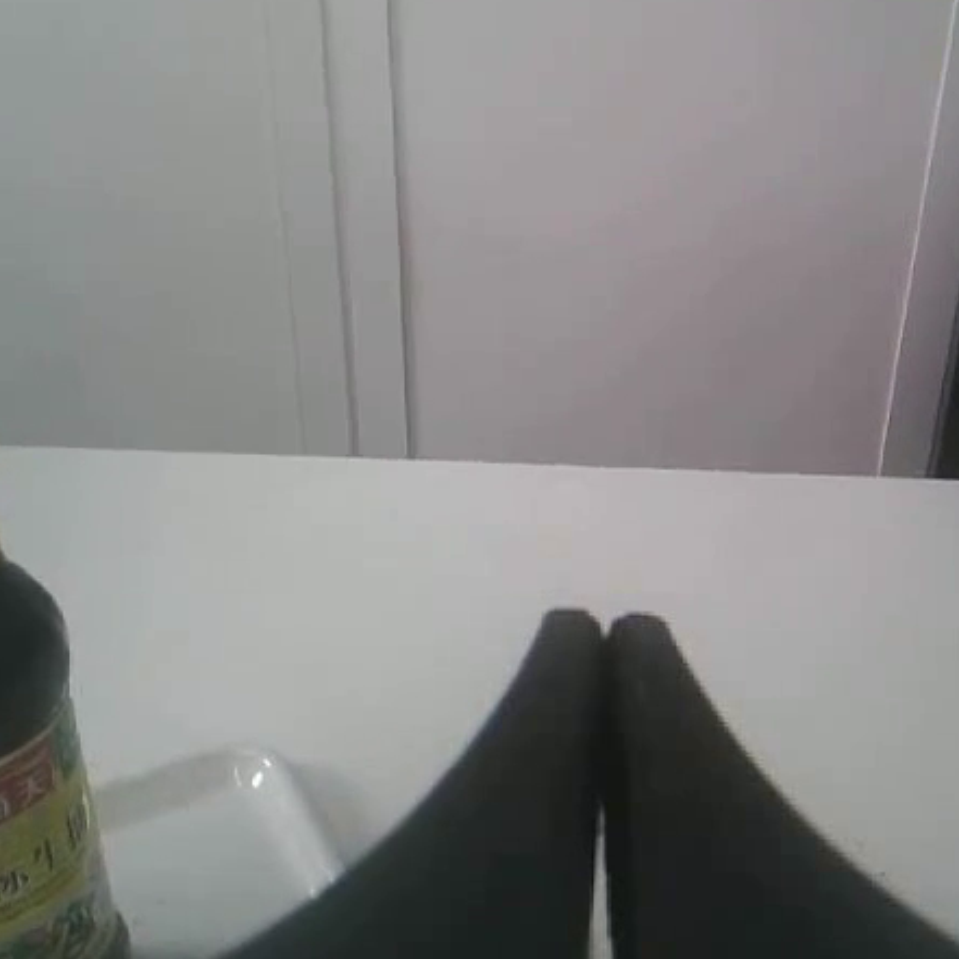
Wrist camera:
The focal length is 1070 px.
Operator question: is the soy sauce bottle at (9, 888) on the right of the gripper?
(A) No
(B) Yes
A
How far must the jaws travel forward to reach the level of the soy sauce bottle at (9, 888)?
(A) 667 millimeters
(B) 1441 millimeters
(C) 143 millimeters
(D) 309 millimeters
C
